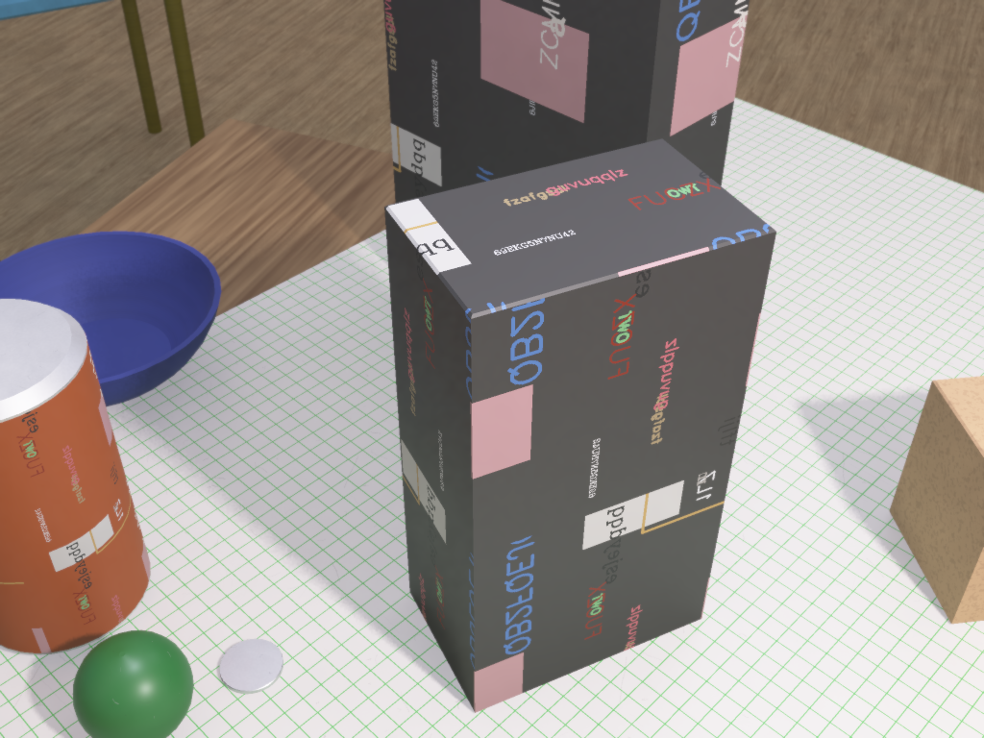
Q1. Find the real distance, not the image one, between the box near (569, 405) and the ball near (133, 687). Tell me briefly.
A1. Around 6.9 in, point to point.

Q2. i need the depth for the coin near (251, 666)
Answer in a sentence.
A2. That's 16.5 in.

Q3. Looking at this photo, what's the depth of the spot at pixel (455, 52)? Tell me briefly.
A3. 19.6 in from the camera.

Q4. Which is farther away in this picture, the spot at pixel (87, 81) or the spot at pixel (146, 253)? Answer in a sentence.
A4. The spot at pixel (87, 81) is further away.

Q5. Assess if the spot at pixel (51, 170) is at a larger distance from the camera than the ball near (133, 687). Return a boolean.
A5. true

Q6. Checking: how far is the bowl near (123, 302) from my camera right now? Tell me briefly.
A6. Depth: 22.9 in.

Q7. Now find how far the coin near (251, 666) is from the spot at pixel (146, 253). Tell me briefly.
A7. 9.8 in or so.

